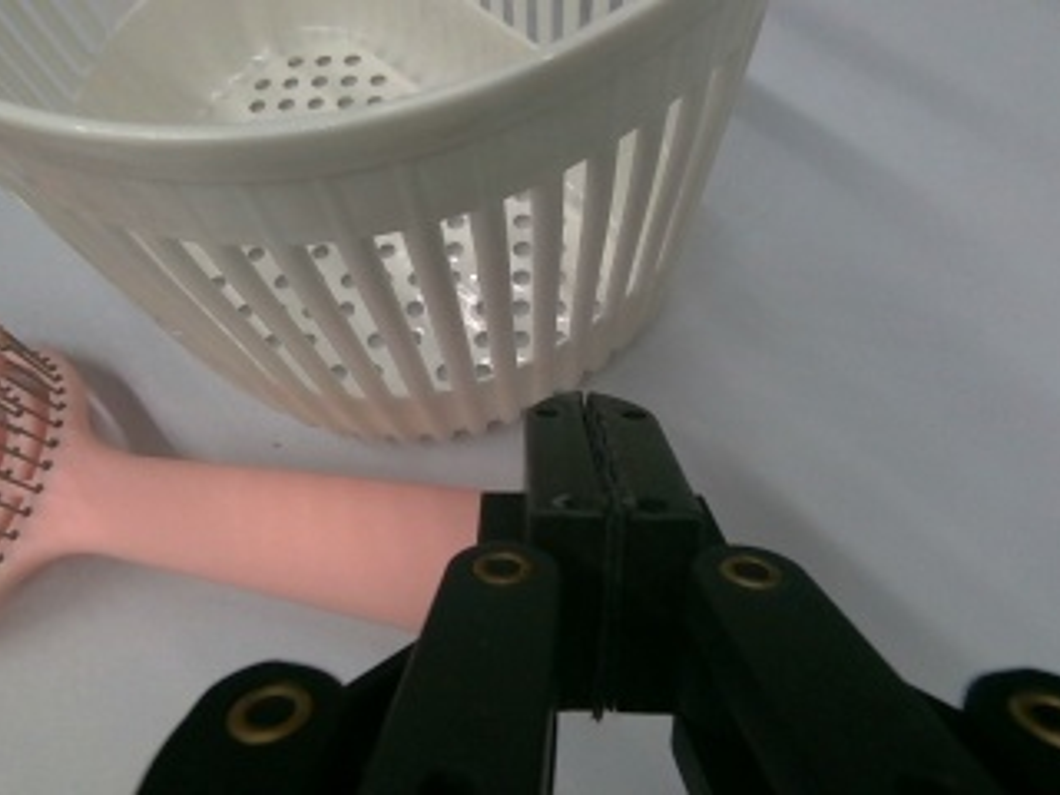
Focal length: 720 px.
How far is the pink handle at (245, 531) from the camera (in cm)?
13.7
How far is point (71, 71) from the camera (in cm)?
16.4
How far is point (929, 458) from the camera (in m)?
0.155
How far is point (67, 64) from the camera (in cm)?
16.3
